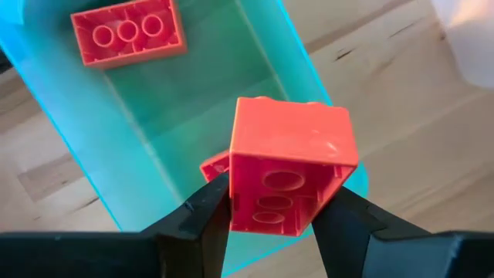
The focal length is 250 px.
The teal bin at pixel x=193, y=92 — how far ahead of the fingertips along the approach axis?
Answer: 88 millimetres
Aligning with the red-orange block at pixel x=289, y=167. Lateral correction? Vertical correction?
Answer: Right 1 millimetre, up 26 millimetres
Find how much the teal bin at pixel x=193, y=92 is above or below the end effector axis, per the wrist camera.
Answer: Up 27 millimetres
Operator question: is the teal bin at pixel x=193, y=92 to the gripper's left in this view? Yes or no?
Answer: Yes
